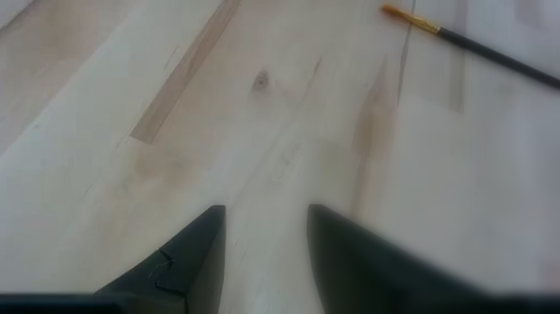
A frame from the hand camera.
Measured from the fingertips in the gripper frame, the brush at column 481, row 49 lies 0.171m right, 0.041m up and 0.177m forward.
